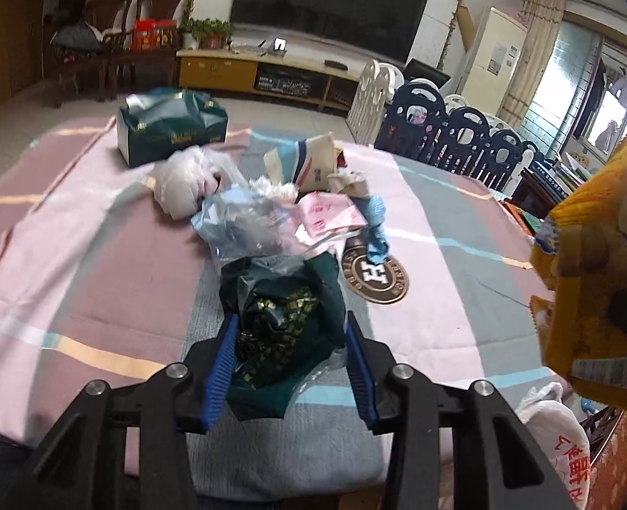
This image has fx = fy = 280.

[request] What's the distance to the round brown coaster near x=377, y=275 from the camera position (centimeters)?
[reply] 29.6 cm
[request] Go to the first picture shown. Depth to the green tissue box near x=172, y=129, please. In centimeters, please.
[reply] 31.9 cm
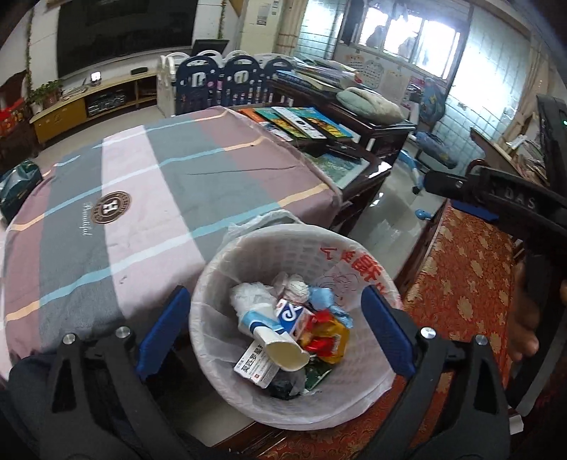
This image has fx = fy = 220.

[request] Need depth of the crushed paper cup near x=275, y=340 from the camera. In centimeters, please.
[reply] 20.3 cm
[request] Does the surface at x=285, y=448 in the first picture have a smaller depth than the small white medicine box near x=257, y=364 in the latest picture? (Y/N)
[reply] Y
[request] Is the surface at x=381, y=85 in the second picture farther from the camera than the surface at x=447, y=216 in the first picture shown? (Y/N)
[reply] Y
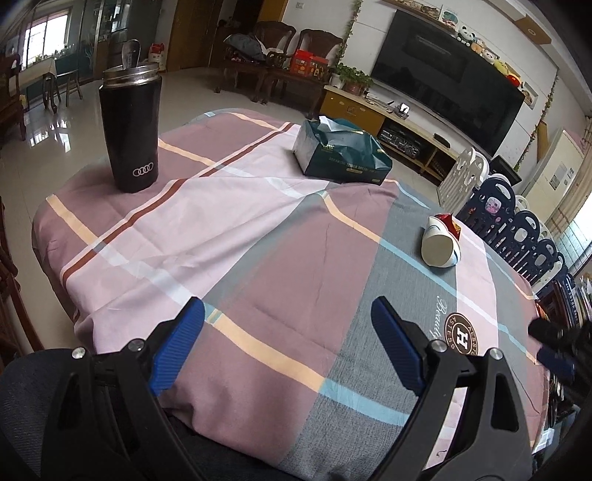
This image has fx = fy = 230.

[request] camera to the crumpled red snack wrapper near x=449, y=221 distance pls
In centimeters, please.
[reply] 34.0 cm
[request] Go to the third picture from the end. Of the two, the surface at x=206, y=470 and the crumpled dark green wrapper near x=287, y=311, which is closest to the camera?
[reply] the crumpled dark green wrapper near x=287, y=311
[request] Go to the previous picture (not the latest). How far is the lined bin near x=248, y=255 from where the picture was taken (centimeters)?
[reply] 31.2 cm
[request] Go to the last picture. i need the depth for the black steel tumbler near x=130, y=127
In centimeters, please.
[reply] 18.0 cm
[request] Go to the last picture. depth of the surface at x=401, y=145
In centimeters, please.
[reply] 191.4 cm
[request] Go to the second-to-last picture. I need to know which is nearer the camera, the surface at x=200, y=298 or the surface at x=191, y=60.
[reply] the surface at x=200, y=298
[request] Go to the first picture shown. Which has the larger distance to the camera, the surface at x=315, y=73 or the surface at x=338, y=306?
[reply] the surface at x=315, y=73
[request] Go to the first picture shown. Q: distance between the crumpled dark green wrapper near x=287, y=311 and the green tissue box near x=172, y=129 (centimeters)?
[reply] 34.3 cm
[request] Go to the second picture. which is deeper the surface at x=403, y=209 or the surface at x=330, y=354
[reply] the surface at x=403, y=209
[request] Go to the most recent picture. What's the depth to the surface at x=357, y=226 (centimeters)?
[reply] 30.4 cm
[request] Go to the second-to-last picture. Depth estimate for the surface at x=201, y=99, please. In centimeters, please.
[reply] 143.6 cm
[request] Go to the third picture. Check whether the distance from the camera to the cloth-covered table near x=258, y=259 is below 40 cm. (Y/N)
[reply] Y
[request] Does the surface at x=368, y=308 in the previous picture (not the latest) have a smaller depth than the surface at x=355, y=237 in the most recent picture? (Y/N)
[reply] Y
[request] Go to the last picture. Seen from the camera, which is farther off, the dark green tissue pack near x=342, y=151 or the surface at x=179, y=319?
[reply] the dark green tissue pack near x=342, y=151
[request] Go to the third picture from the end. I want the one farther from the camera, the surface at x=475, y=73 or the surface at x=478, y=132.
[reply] the surface at x=475, y=73
